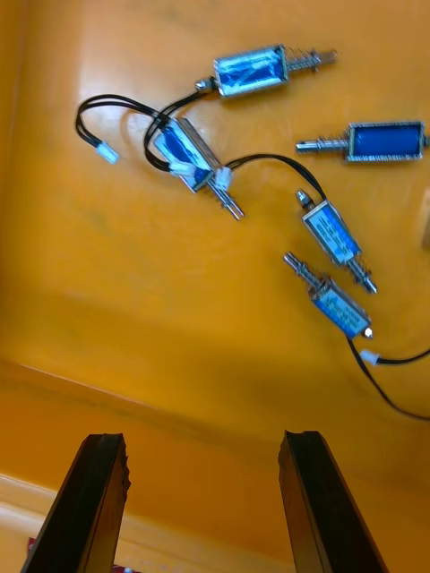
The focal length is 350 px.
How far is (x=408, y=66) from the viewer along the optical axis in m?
0.15

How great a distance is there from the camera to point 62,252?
189 millimetres

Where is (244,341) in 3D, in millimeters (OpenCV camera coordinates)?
(20, 35, 192)

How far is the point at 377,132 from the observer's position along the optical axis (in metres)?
0.15

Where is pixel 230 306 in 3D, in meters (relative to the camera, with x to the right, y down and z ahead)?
(0.013, 0.015, 0.187)

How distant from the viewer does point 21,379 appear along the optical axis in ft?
0.66

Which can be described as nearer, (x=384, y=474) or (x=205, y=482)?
(x=205, y=482)

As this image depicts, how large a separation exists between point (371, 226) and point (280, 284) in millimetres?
52

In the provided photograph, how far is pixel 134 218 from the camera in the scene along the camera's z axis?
0.18 m

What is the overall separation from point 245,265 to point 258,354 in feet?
0.17

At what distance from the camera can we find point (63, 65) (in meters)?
0.17

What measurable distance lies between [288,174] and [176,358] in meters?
0.11

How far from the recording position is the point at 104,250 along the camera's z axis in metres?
0.19

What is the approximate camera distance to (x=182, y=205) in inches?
6.94

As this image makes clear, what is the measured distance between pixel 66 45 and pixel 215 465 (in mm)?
220

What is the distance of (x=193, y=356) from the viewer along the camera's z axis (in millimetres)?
197

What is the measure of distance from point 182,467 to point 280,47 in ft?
0.65

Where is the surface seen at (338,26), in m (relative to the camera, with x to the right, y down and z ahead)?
(0.057, -0.109, 0.151)

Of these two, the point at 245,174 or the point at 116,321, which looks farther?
the point at 116,321
